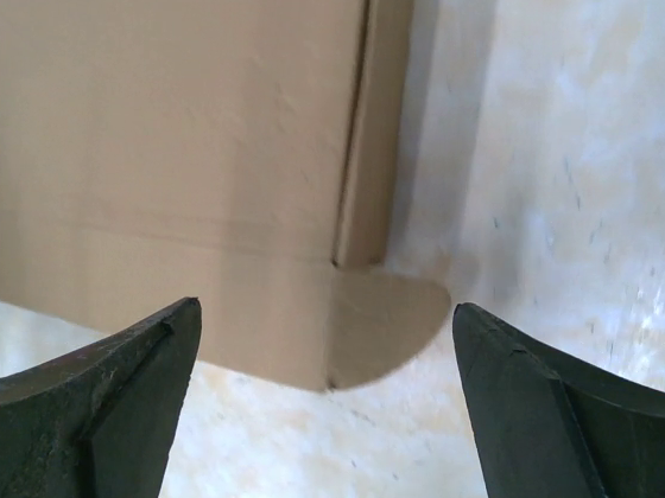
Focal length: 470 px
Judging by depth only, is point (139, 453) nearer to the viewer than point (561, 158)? yes
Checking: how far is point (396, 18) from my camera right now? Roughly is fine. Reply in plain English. 216 mm or so.
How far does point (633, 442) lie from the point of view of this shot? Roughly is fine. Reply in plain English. Its depth is about 61 mm.
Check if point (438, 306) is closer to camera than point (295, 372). no
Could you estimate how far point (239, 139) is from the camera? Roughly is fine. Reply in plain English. Point (239, 139) sits about 210 mm away.
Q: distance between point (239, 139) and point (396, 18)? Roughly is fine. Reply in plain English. ~93 mm
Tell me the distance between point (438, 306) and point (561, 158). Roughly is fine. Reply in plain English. I'd say 94 mm.
